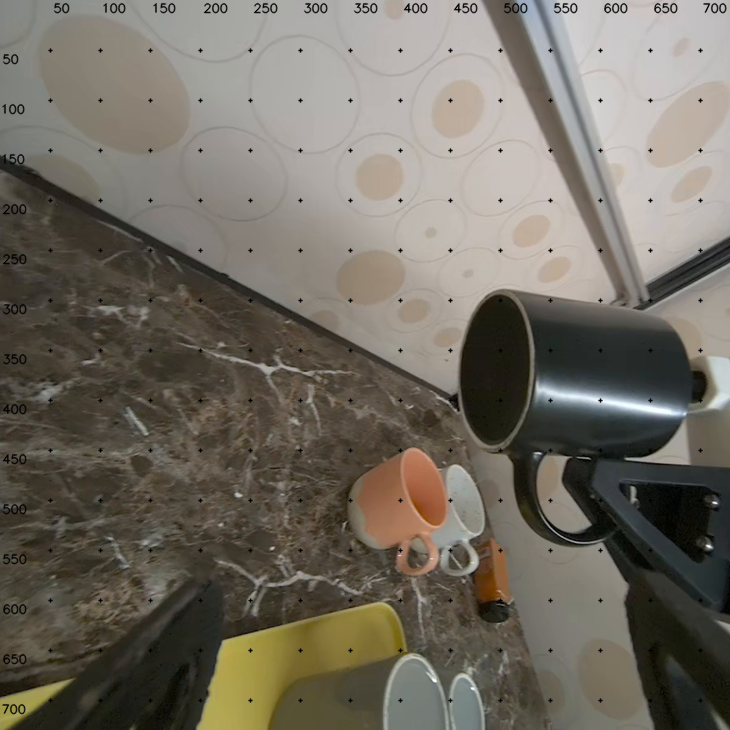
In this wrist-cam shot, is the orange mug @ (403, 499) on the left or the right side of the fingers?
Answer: left
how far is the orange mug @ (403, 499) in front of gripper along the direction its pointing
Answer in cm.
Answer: around 27 cm
